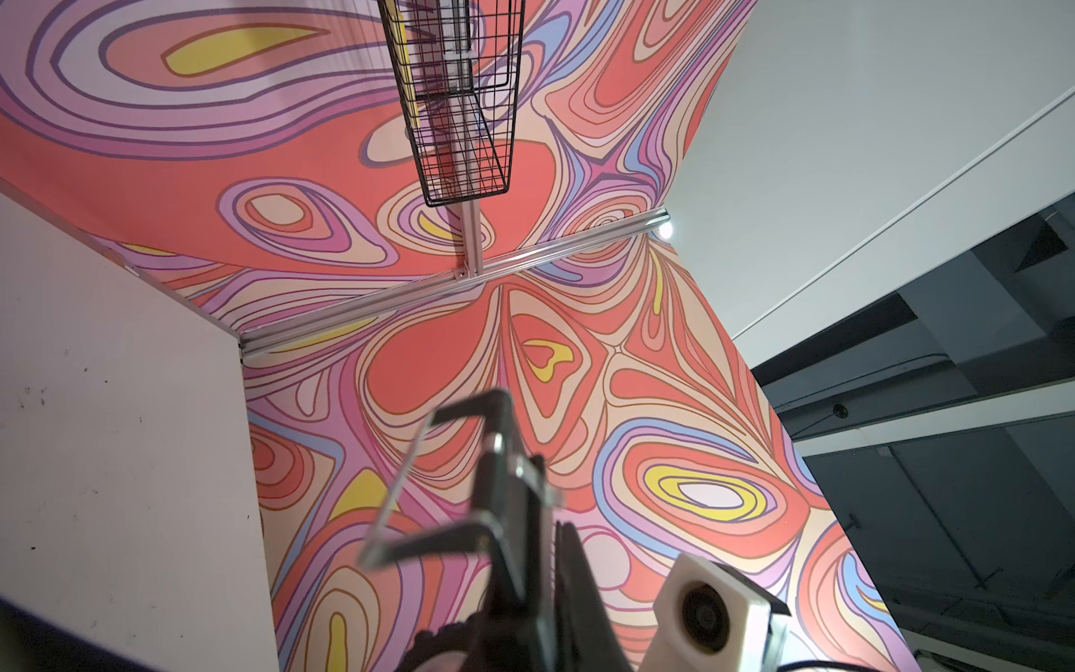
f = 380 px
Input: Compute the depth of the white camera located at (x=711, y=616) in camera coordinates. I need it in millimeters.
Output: 149 millimetres from the camera.
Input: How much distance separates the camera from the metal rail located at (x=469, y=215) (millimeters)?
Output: That's 651 millimetres.
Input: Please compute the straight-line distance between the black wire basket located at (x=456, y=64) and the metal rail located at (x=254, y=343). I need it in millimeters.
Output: approx 608 millimetres
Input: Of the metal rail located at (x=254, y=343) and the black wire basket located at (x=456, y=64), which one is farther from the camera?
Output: Probably the metal rail.
